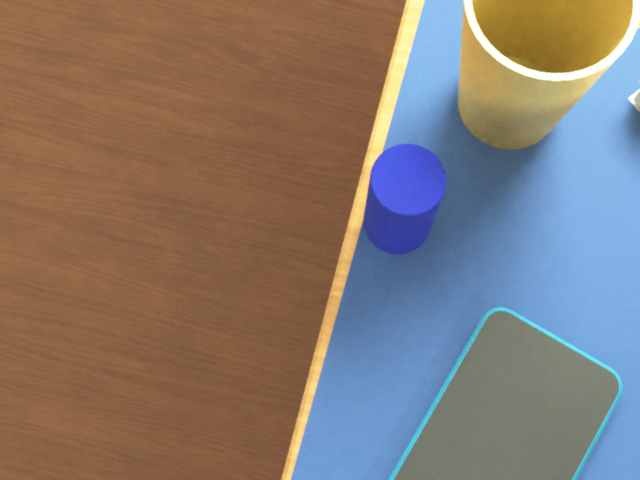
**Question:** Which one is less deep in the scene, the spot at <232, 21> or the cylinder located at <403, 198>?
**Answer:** The cylinder located at <403, 198>.

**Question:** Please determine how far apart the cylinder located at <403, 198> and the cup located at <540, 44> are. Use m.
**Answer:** 0.127 m.

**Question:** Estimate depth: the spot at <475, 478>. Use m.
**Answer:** 0.564 m.

